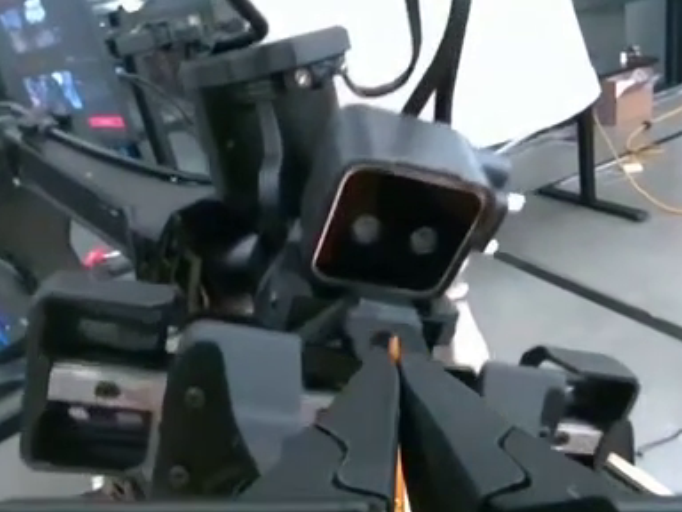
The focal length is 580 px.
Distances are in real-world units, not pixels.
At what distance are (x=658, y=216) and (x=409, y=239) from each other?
123.95 inches

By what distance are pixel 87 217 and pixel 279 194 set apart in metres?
0.169

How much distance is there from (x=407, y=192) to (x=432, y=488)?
0.332 feet

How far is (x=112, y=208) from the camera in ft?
1.063

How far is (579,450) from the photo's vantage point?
0.190m

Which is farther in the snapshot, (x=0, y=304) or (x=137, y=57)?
(x=137, y=57)

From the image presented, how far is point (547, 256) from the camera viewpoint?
2.769 metres

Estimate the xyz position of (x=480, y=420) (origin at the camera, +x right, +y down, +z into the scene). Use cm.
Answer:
(1.8, 2.2, 7.5)

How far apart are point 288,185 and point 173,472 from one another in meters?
0.114

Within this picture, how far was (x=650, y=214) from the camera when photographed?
2916 millimetres

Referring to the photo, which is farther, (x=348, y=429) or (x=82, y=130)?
(x=82, y=130)

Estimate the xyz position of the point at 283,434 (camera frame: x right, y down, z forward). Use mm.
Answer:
(-14, 42, 136)

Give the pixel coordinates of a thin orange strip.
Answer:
(395,349)

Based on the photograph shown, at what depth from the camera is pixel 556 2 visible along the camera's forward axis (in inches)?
14.40

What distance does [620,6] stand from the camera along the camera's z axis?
4521 millimetres

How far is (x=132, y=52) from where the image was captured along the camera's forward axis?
1.133m

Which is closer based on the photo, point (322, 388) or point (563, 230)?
point (322, 388)

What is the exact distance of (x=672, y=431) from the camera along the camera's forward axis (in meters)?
1.632
